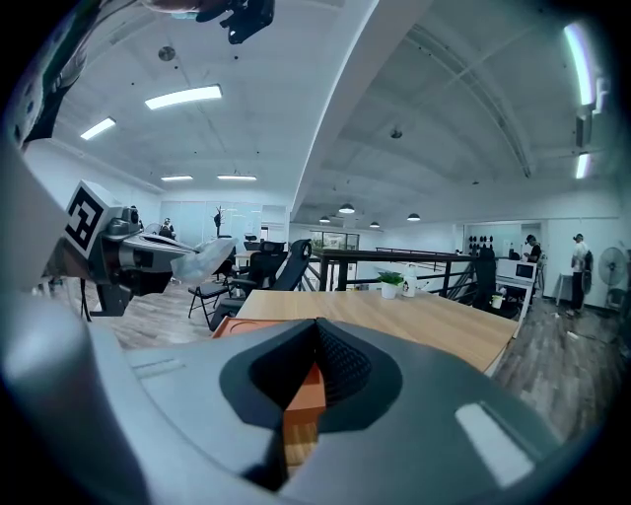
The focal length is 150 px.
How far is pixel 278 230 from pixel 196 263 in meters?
5.300

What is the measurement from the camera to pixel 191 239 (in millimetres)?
4331

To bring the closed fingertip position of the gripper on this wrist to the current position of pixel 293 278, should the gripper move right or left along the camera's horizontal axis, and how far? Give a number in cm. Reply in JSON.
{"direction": "left", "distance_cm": 16.6}

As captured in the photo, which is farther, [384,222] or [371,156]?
[384,222]

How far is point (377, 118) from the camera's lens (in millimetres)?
2272

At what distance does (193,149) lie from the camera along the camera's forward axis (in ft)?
10.576

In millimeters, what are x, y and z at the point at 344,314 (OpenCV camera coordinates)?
(125, 298, 629)

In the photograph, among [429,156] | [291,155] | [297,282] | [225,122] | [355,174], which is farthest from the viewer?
[355,174]

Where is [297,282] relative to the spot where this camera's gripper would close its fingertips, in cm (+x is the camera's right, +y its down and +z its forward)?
(-13.0, 19.8, 93.7)

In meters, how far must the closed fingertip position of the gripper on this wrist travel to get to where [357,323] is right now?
0.537

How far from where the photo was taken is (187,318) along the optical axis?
4.854 feet

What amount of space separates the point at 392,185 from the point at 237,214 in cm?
575.2

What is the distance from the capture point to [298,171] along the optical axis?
15.924 ft

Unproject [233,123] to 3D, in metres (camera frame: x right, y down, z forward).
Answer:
(-1.915, -2.843, 2.580)

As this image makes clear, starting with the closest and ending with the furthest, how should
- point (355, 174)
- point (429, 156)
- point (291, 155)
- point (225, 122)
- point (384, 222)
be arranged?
point (225, 122), point (429, 156), point (291, 155), point (355, 174), point (384, 222)

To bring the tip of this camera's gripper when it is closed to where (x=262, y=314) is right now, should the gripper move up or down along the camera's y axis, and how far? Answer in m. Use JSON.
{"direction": "down", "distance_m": 0.225}

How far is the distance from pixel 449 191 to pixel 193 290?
287.01 inches

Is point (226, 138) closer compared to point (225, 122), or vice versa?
point (225, 122)

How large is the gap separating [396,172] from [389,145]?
1316mm

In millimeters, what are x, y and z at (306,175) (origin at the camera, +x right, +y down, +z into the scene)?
(-173, -1204, 2340)

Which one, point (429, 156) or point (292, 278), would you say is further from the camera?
point (429, 156)

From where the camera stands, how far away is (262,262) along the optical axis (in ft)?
5.704

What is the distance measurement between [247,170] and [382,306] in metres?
5.761

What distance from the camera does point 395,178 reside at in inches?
174.18

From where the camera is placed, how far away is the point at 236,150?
3.621 metres

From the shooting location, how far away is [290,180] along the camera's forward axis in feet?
16.947

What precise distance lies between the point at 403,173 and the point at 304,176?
11.797 feet
